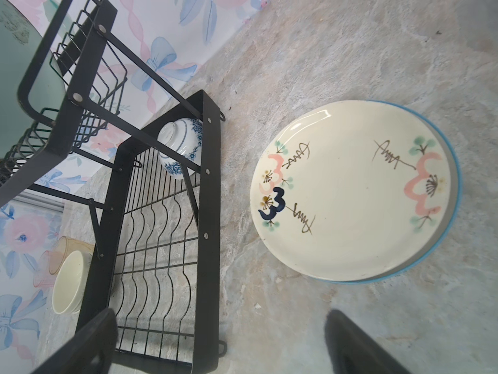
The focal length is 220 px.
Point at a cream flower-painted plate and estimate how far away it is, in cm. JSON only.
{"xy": [356, 185], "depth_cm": 24.7}
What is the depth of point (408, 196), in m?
0.212
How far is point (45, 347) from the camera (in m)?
0.607
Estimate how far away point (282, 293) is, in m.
0.272
